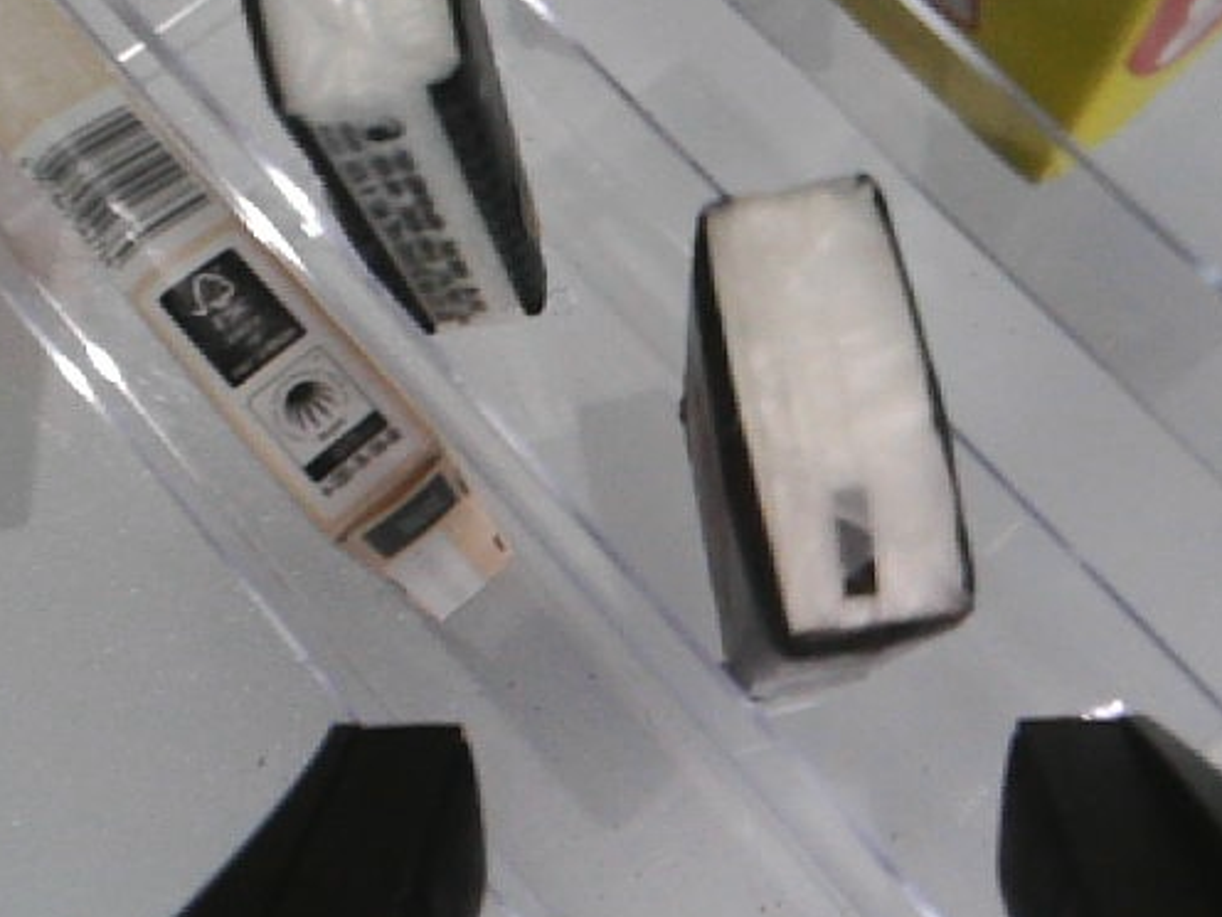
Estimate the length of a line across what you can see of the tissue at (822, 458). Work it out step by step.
Actual size ≈ 5.6 cm
Edge pixels: (775, 194), (860, 667)
Size in pixels = √((860 − 775)² + (667 − 194)²) = 481 px
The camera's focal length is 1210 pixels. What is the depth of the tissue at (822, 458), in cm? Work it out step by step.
Depth = focal length × actual size / size in pixels = 1210 × 5.6 / 481 = 14.1 cm
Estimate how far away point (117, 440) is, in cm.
28.8
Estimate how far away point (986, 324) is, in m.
0.304
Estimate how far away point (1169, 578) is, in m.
0.289
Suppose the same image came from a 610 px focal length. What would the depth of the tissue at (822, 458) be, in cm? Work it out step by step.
Depth = focal length × actual size / size in pixels = 610 × 5.6 / 481 = 7.1 cm
